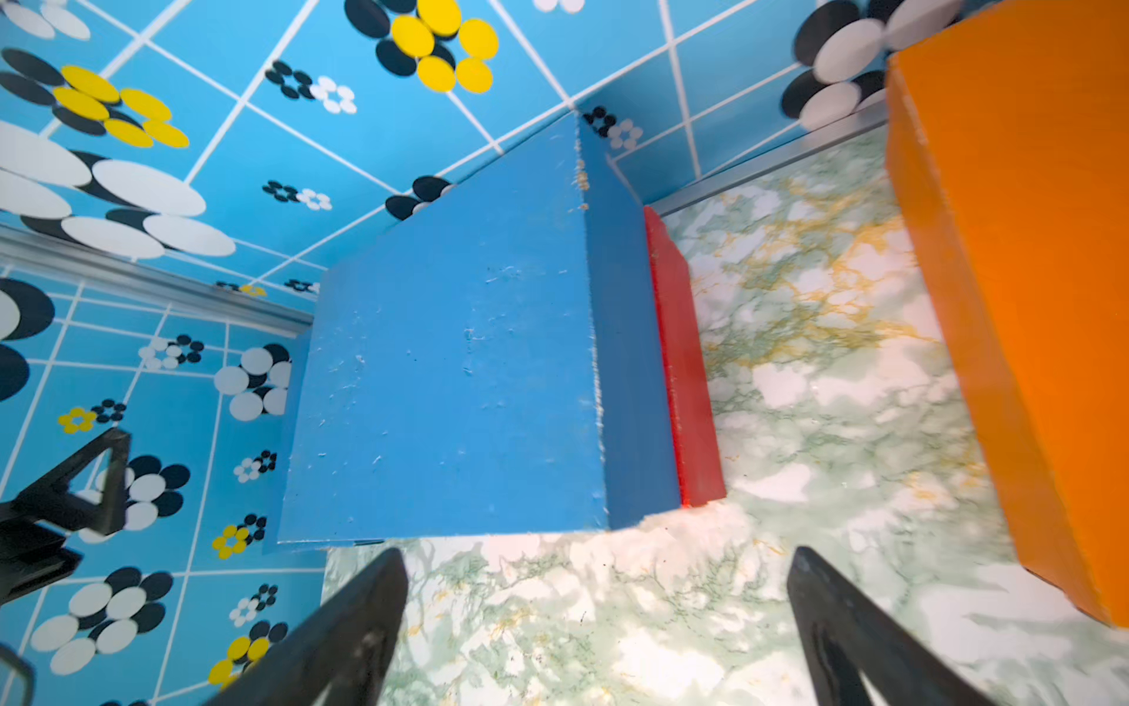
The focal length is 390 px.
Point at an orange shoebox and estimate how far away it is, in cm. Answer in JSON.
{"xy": [1005, 94], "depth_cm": 24.3}
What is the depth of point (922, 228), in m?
0.32
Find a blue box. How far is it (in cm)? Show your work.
Pixel: (484, 413)
Edge pixels: (460, 184), (480, 533)
Size in pixels = √((480 - 460)² + (533 - 184)²) = 350 px
Real size ≈ 23.6 cm
Depth = focal length × real size / size in pixels = 390 × 23.6 / 350 = 26.3 cm
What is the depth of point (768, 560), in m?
0.35
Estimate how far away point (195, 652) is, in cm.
58.9
